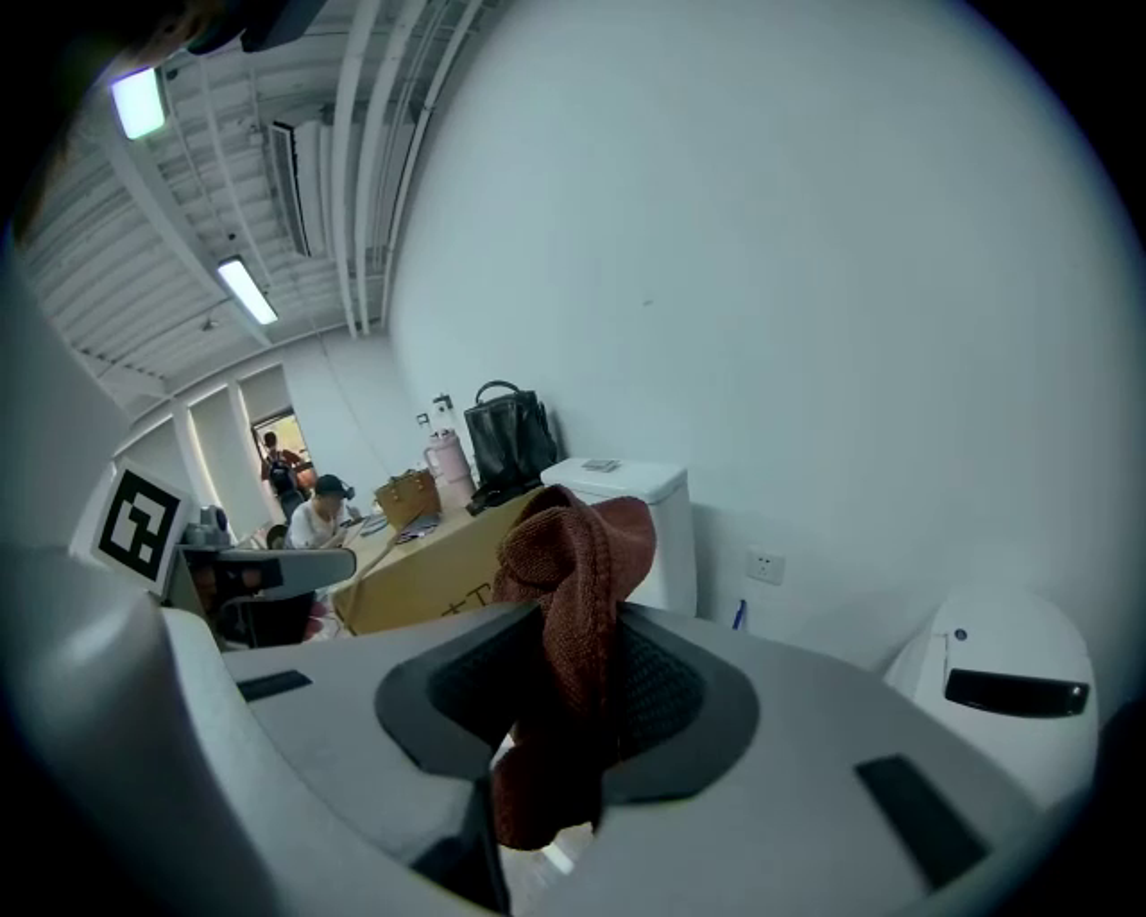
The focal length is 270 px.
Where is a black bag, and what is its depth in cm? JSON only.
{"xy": [511, 437], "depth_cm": 81.0}
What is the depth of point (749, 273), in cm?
35.3
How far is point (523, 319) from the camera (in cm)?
84.8
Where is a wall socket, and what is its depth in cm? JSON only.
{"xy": [765, 568], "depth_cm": 52.0}
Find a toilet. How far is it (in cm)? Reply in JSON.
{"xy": [595, 479], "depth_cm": 54.7}
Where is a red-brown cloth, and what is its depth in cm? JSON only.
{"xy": [575, 559], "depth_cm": 10.2}
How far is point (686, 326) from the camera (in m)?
0.480
